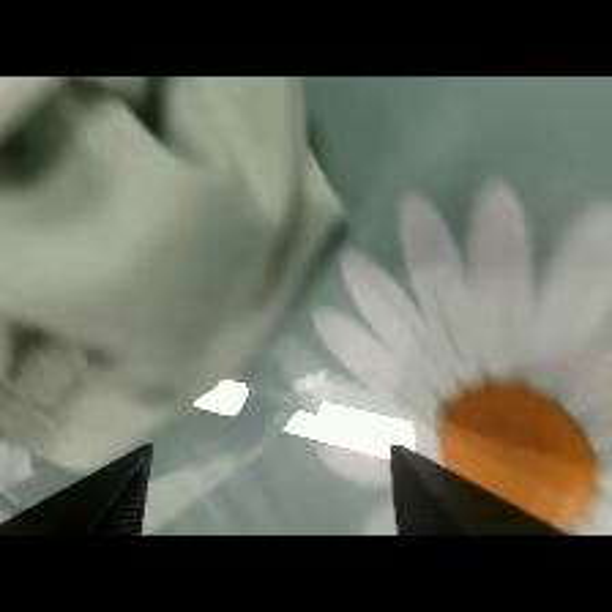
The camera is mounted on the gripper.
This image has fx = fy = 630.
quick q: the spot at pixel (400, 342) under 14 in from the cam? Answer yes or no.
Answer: Yes
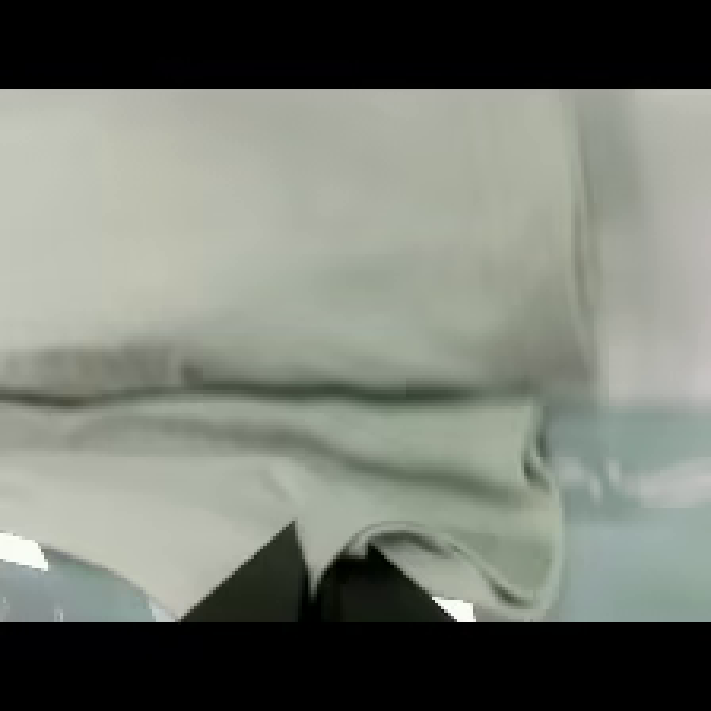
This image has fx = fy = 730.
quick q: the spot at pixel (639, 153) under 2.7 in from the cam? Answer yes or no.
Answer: No
